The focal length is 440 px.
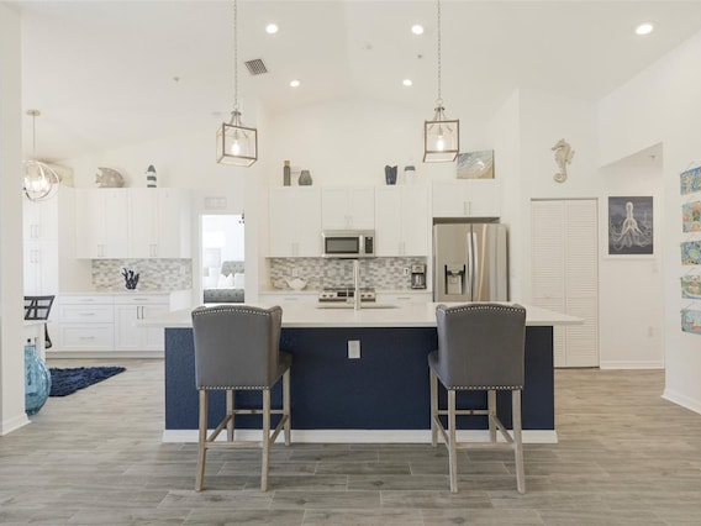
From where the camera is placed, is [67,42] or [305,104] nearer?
[67,42]

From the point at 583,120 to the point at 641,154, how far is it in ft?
2.62

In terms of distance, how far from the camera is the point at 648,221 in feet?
16.2

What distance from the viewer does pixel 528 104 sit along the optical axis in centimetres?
490

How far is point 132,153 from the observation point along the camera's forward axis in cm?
626

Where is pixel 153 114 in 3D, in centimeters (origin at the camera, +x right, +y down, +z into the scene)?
(-245, -185, 546)

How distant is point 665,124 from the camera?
3.88m

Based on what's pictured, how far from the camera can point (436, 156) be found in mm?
3026

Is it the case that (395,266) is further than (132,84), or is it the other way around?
(395,266)

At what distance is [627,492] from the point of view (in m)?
2.29

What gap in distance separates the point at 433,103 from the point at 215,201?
127 inches

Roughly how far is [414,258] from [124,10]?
163 inches

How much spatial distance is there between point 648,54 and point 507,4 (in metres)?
1.43

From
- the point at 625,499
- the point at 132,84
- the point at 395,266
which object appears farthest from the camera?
the point at 395,266

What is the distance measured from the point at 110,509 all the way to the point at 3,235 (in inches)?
85.7

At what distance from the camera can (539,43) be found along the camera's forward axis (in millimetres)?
4075

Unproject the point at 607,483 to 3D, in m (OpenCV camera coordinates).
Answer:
(1.41, 1.21, 2.38)

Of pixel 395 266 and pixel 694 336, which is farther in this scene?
pixel 395 266

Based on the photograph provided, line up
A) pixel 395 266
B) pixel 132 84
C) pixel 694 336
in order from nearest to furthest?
pixel 694 336
pixel 132 84
pixel 395 266

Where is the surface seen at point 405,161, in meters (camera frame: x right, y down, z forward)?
(0.76, -1.41, 6.05)

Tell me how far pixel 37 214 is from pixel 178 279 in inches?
75.5

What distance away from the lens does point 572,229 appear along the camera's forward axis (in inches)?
194

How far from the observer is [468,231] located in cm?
516
